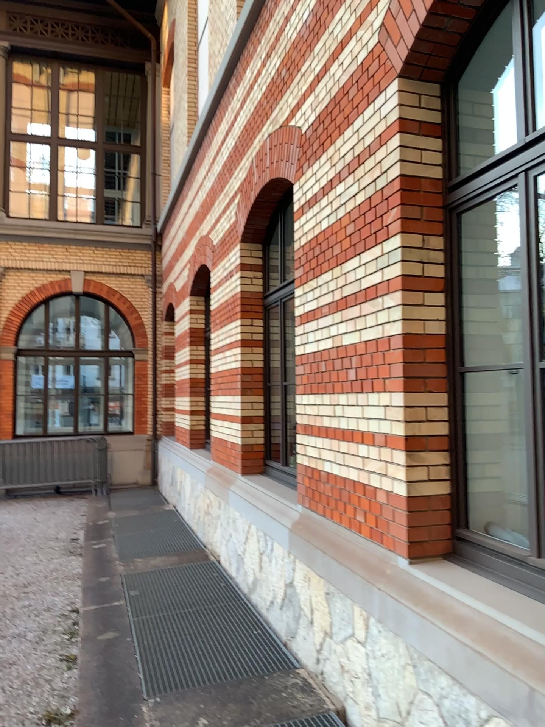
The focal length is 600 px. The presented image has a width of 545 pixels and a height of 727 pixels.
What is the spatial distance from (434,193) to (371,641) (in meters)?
2.21

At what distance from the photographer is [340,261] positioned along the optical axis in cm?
360

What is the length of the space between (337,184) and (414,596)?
234 centimetres

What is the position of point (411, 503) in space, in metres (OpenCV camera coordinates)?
(0.66, 0.70, 2.85)

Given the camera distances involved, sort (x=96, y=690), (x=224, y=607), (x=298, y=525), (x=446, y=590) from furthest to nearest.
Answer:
(x=224, y=607) > (x=298, y=525) > (x=96, y=690) > (x=446, y=590)

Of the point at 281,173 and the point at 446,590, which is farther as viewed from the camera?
the point at 281,173

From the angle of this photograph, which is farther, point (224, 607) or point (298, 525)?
point (224, 607)

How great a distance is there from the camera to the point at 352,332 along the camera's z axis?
11.3 ft

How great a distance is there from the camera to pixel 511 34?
2531mm

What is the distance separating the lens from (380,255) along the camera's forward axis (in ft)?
10.3

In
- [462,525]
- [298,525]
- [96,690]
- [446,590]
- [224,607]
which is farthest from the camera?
[224,607]

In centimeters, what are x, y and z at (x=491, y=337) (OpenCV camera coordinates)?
(113, -9, 309)

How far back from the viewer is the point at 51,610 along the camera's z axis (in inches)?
191

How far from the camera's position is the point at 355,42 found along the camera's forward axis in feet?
11.3

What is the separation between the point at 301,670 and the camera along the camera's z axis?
3693 mm

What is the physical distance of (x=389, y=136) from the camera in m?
3.07

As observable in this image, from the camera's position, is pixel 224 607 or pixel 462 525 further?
pixel 224 607

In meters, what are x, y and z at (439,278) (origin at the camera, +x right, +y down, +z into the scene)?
(0.83, -0.38, 2.96)

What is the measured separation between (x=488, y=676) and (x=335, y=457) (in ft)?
5.59

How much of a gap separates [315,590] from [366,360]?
1467 mm

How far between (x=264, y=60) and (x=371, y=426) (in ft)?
11.2

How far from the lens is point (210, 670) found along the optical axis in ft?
12.2

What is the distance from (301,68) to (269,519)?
132 inches
